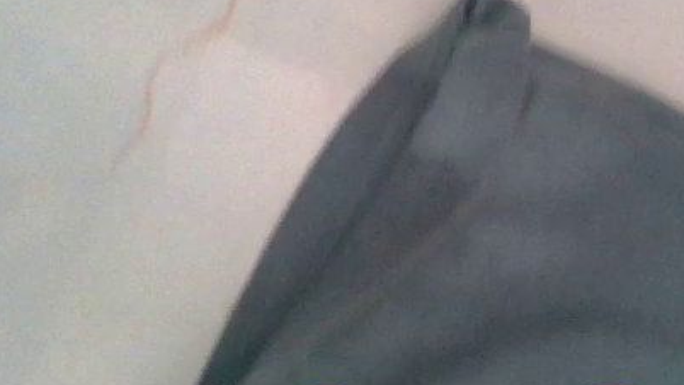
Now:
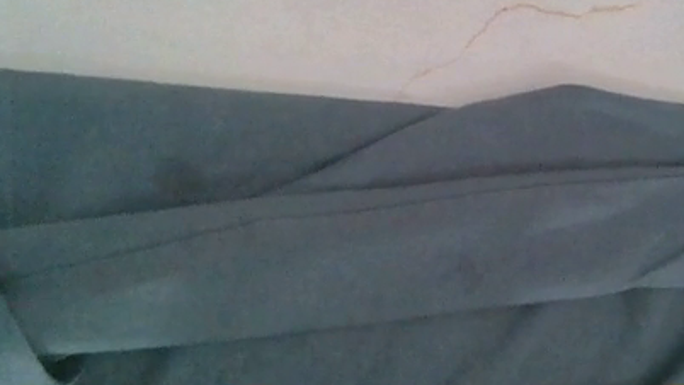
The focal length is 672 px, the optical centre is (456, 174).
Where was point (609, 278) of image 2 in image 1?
out of view
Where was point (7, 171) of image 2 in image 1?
out of view
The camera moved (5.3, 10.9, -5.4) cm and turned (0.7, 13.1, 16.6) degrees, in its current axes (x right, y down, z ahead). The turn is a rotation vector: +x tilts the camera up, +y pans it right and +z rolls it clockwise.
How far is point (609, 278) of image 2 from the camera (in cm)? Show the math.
Match in image 1: out of view, so can't triangulate
Depth ≈ 28.6 cm
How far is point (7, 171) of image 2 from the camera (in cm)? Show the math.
Match in image 1: out of view, so can't triangulate
Depth ≈ 22.0 cm
